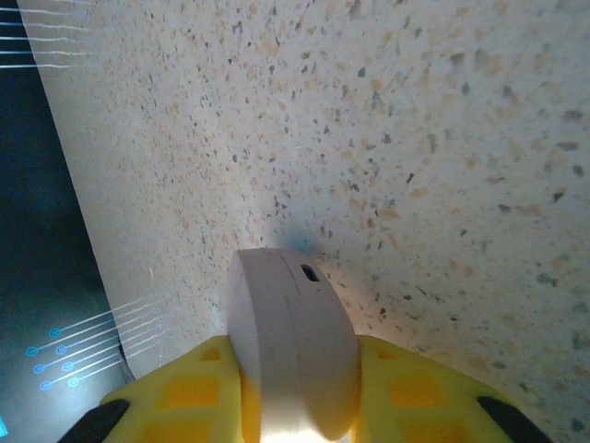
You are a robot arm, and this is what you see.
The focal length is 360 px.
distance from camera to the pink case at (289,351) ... 0.076 m
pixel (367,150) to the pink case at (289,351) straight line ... 0.048 m
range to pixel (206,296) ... 0.205 m
